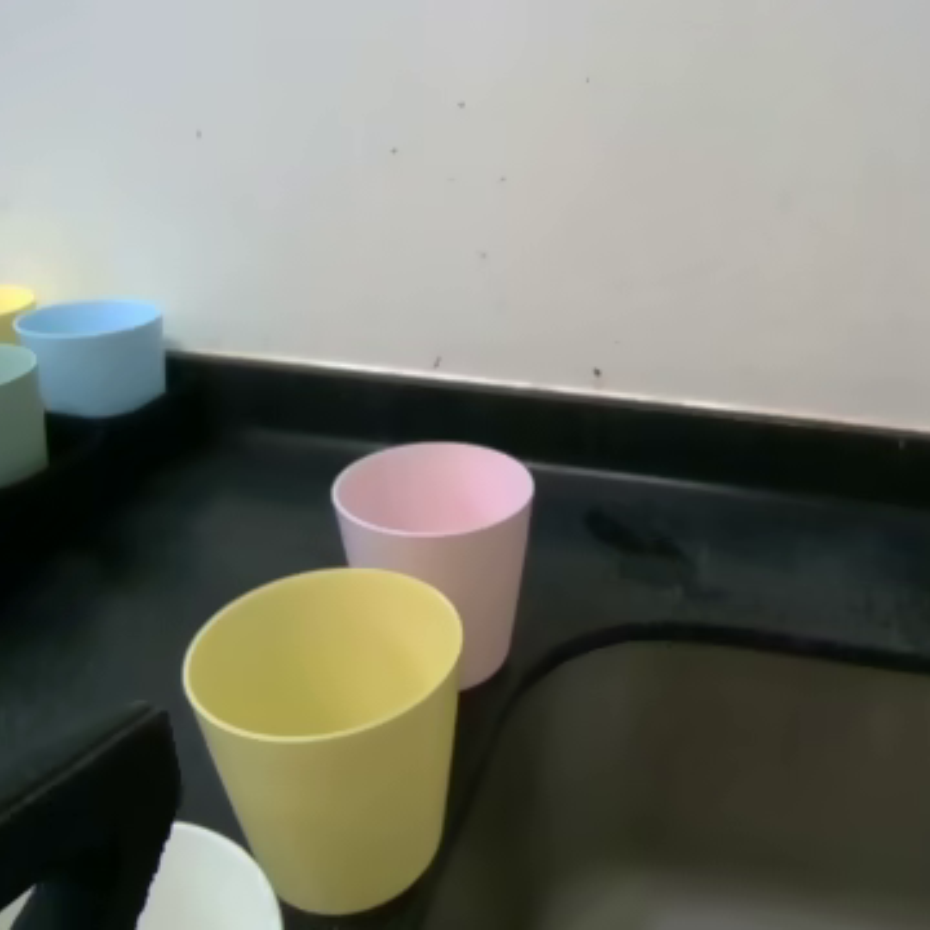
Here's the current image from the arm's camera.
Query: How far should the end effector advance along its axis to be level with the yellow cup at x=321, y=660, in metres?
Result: 0.138 m
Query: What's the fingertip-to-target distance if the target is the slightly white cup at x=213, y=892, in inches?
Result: 8.4 in
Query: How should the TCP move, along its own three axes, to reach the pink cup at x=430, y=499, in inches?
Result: left 2.8 in / down 4.1 in / forward 9.2 in
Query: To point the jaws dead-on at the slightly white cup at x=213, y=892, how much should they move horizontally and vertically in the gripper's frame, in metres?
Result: left 0.114 m / down 0.157 m
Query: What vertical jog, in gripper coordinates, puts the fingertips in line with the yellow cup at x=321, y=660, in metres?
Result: down 0.110 m
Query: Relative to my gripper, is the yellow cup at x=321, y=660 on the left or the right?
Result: left
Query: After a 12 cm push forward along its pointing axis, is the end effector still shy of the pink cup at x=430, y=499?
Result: yes
